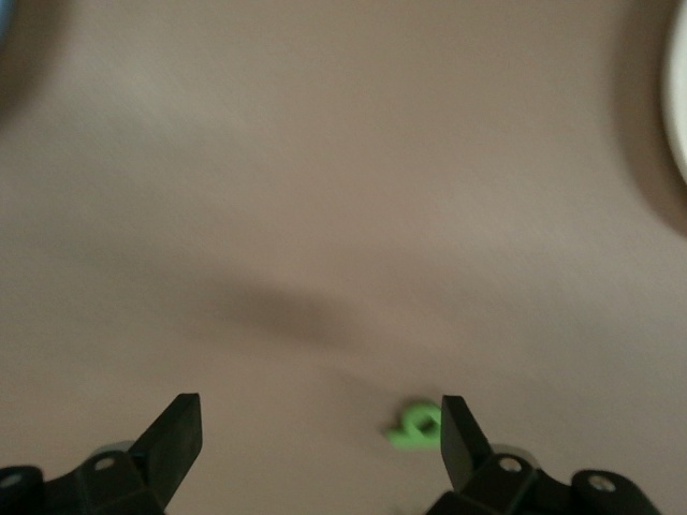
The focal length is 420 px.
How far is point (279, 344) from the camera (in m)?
0.23
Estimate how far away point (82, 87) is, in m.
0.21
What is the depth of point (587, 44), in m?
0.21
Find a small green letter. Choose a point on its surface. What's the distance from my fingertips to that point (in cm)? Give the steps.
Where the fingertips would meet: at (320, 419), depth ≈ 16.4 cm
Small green letter: at (418, 426), depth ≈ 23.4 cm
Forward = object depth − fingertip depth = 23.4 − 16.4 = 7.0 cm
Right of the fingertips ≈ 5.0 cm
Down from the fingertips ≈ 3.1 cm
Distance = √(forward² + right² + down²) = √(7.0² + 5.0² + 3.1²) = 9.1 cm
